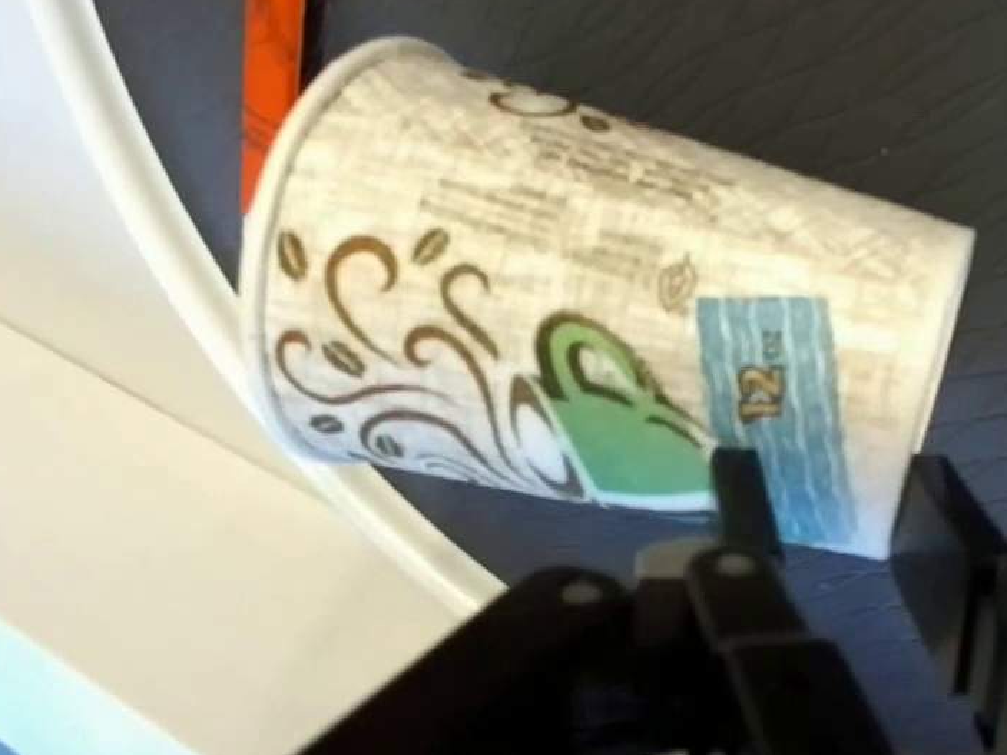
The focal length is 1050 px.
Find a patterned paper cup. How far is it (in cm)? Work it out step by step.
Position in the image: (565, 298)
Edges: (251, 213), (925, 430)
Apparent span = sqrt((925 - 251)^2 + (430 - 213)^2) = 708 px
Real span: about 10.6 cm
Distance from the camera = focal length * real span / apparent span = 1050 * 10.6 / 708 = 15.7 cm
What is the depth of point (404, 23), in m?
0.241
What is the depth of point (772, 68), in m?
0.205
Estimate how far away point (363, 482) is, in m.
0.310
